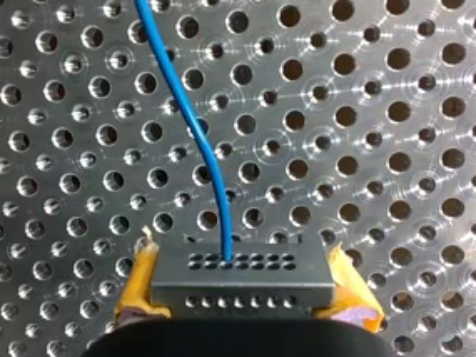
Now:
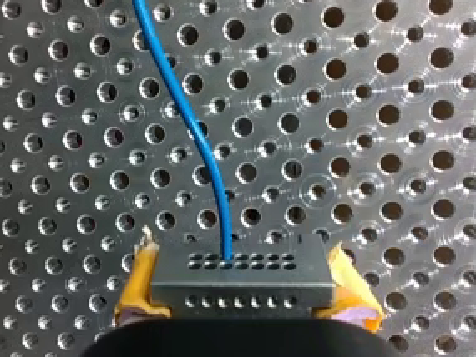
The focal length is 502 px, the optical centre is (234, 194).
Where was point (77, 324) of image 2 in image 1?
[68, 331]
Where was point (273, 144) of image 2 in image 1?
[277, 142]
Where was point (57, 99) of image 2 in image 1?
[45, 94]
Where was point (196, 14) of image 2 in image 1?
[197, 4]
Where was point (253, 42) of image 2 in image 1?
[257, 35]
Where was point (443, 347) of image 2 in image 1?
[449, 347]
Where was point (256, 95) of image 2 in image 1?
[260, 92]
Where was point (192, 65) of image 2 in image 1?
[193, 59]
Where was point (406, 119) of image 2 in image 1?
[416, 116]
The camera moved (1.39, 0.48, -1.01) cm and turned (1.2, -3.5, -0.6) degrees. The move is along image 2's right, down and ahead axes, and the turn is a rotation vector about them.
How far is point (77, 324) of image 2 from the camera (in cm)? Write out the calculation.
Same point in image 1: (68, 331)
Lens distortion: small
Corrected for the turn = (68, 331) rotated by (-1.2, 3.5, 0.6) degrees = (99, 338)
Shift in x = 99 - 77 = 22 px
Pixels from centre = 99 - 234 = -135 px
Depth = (focal length × move right - pixels from centre × move ahead) / shift = (502 × 1.39 - (-135) × (-1.01)) / 22 = (697.78 - 136.35) / 22 = 561.43 / 22 = 25.5 cm
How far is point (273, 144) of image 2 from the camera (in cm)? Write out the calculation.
Same point in image 1: (277, 142)
Lens distortion: small
Corrected for the turn = (277, 142) rotated by (-1.2, 3.5, 0.6) degrees = (308, 153)
Shift in x = 308 - 273 = 35 px
Pixels from centre = 308 - 234 = 74 px
Depth = (focal length × move right - pixels from centre × move ahead) / shift = (502 × 1.39 - 74 × (-1.01)) / 35 = (697.78 - (-74.74)) / 35 = 772.52 / 35 = 22.1 cm
